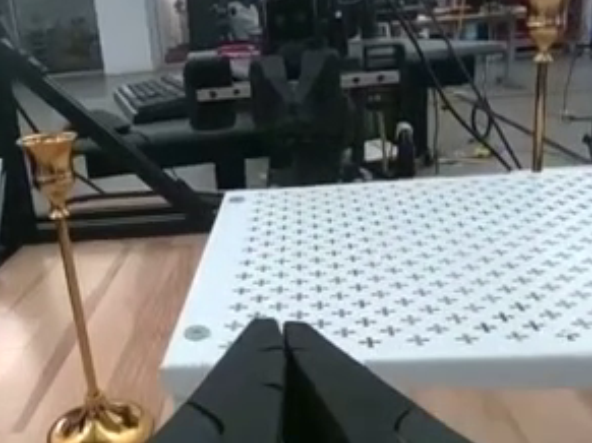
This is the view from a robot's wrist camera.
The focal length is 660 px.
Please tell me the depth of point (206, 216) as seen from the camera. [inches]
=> 29.8
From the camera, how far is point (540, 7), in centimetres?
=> 42.1
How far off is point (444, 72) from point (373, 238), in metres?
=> 0.876
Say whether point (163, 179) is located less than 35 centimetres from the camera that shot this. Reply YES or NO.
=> NO
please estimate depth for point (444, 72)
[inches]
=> 44.8
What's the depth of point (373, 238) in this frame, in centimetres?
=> 32.6
